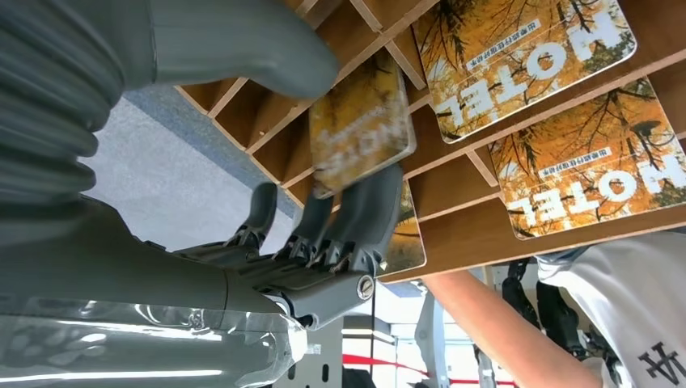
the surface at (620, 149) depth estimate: 12.2 centimeters.
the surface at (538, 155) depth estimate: 14.1 centimeters.
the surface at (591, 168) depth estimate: 12.7 centimeters.
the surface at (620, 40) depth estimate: 9.4 centimeters.
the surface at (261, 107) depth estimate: 18.6 centimeters.
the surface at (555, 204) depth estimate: 13.5 centimeters.
